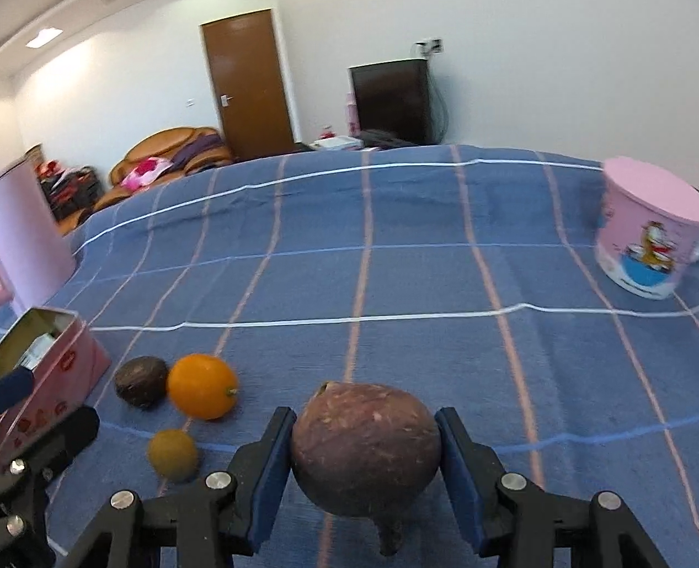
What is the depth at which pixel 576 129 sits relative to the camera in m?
0.818

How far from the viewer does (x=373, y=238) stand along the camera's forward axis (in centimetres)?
29.3

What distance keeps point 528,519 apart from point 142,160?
13.211 ft

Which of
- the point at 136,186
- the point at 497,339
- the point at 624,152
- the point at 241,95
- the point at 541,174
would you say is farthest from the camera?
the point at 241,95

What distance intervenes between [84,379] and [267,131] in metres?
4.345

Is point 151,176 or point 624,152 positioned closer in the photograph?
point 624,152

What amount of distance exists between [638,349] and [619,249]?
8.2cm

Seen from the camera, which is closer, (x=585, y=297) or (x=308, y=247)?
(x=585, y=297)

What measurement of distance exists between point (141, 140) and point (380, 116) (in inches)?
125.66

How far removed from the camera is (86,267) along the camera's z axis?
0.389 metres

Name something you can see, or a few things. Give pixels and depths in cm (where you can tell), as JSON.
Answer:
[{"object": "blue checked cloth", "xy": [415, 290], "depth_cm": 22.6}, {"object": "dark brown fruit", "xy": [140, 381], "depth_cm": 16.6}, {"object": "pink cartoon mug", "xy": [649, 243]}, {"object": "round brown-purple fruit", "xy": [366, 451], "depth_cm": 8.3}, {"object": "yellow-green fruit", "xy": [173, 454], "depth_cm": 12.6}]

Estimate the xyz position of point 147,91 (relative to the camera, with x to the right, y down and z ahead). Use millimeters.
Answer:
(-2379, -2363, 3009)

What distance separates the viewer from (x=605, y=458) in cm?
10.6

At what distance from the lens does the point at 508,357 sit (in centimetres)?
16.3

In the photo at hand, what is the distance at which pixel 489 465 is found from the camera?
73 mm

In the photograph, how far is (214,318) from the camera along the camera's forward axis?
235 mm

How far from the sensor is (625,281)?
196mm

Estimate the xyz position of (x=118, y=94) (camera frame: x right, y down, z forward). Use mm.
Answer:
(-2719, -2348, 2852)
